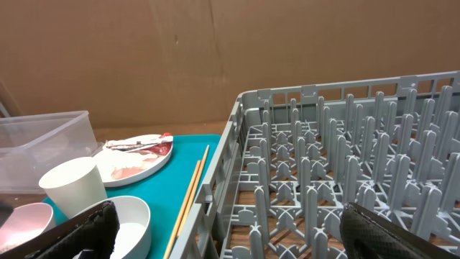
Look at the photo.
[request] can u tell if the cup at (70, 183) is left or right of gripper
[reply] left
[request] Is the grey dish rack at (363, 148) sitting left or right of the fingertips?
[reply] right
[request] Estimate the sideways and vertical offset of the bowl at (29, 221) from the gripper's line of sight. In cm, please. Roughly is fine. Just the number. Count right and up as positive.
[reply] -30, -20
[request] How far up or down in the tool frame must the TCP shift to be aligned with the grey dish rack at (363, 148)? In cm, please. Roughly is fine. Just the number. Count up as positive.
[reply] -11
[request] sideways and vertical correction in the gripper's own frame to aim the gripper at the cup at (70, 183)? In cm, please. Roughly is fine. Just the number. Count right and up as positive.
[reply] -22, -13
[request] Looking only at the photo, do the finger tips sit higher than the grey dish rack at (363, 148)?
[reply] no
